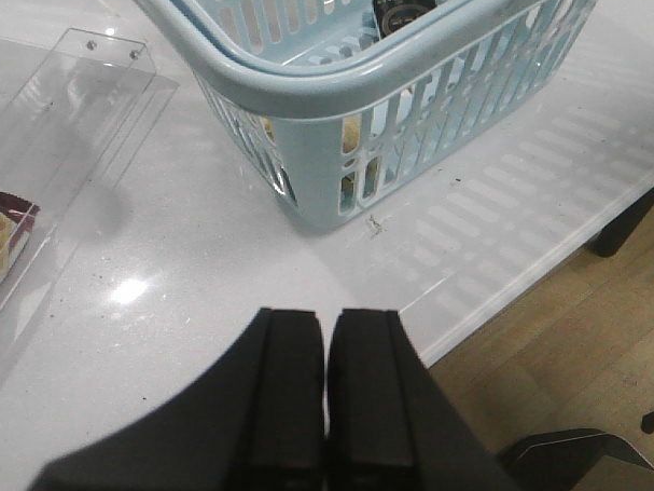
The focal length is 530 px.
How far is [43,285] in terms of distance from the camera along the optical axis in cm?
39.0

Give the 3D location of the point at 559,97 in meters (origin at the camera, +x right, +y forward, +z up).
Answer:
(0.196, 0.442, 0.124)

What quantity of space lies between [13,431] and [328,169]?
0.259m

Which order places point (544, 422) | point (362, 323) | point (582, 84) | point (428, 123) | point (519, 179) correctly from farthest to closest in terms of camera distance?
point (544, 422)
point (582, 84)
point (519, 179)
point (428, 123)
point (362, 323)

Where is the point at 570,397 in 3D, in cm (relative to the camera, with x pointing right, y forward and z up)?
(52.4, 115.8, -32.6)

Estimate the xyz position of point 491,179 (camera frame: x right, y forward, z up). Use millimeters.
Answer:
(128, 409, 51)

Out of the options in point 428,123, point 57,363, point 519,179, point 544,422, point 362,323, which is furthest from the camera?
point 544,422

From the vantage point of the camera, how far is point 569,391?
3.820 feet

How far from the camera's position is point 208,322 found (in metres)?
0.369

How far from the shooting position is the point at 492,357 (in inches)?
47.58

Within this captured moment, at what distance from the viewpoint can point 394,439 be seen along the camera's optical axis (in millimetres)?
74

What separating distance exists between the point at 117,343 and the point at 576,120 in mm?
391

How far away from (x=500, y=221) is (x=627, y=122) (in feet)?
0.476

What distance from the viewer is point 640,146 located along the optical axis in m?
0.415

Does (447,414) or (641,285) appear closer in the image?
(447,414)

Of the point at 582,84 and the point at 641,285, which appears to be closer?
the point at 582,84

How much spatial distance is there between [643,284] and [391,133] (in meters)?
1.194

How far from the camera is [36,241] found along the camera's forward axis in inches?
16.01

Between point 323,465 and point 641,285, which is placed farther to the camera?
point 641,285

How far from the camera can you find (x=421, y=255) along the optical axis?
1.257 ft

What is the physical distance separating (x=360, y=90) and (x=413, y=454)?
0.177 meters

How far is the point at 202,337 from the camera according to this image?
36.4cm

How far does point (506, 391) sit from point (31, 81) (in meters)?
1.064
